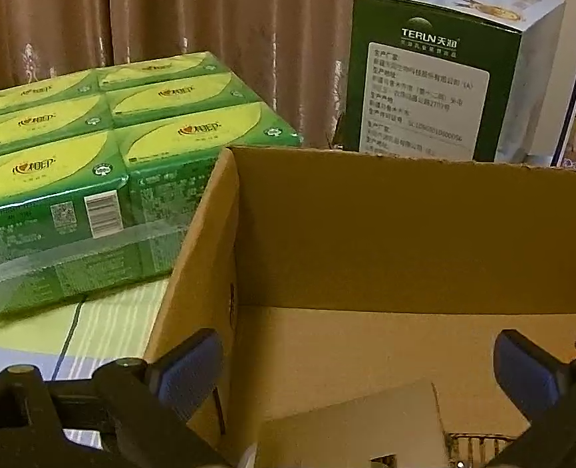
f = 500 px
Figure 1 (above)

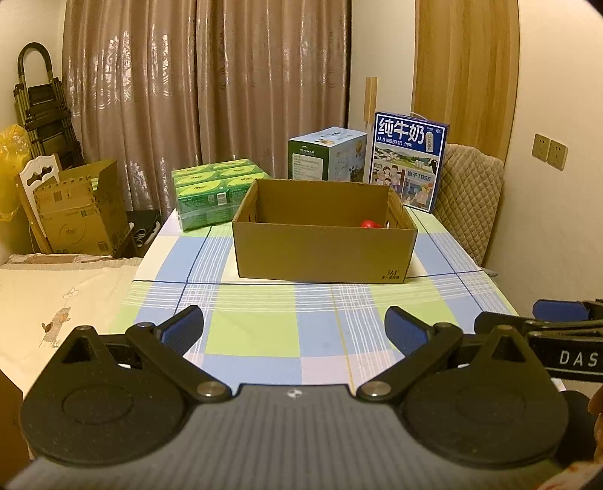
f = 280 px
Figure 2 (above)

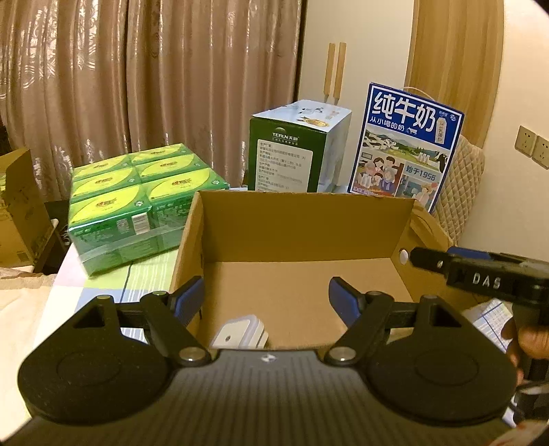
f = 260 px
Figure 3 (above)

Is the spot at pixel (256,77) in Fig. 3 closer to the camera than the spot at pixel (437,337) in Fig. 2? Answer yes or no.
no

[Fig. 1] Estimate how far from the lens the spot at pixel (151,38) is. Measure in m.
1.191 metres

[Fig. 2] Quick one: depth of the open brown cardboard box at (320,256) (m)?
0.513 metres

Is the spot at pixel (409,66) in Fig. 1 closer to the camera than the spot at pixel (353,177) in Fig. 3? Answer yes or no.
yes

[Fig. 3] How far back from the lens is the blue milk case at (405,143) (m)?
0.496 metres

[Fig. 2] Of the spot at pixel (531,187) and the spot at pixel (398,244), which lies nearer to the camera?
the spot at pixel (398,244)

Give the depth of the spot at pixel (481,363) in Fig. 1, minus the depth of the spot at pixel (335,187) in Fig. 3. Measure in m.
-0.331 metres

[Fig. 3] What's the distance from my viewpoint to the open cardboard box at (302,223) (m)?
0.361 metres

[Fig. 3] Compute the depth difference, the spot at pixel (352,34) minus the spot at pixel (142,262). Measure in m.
0.309 metres

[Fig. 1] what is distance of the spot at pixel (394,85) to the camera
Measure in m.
0.345 metres

